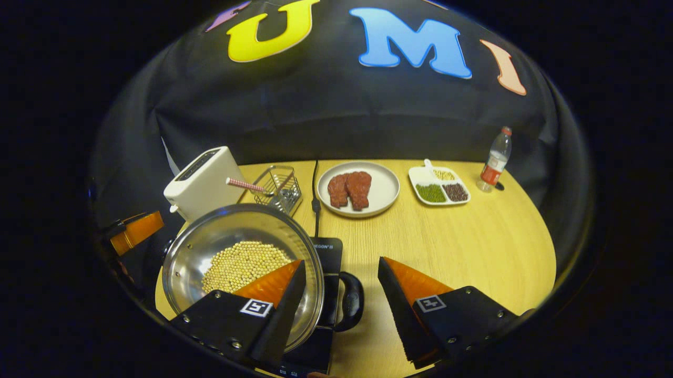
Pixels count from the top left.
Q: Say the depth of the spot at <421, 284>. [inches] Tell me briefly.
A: Approximately 3.5 in.
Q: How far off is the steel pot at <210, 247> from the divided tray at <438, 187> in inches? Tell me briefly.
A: Somewhere around 20.9 in.
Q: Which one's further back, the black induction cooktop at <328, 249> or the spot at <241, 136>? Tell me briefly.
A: The farther one is the spot at <241, 136>.
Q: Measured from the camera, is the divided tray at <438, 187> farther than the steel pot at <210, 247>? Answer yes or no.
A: Yes.
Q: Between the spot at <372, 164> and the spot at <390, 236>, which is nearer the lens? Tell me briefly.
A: The spot at <390, 236> is the nearer one.
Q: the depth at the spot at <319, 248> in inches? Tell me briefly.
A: It's 9.5 in away.
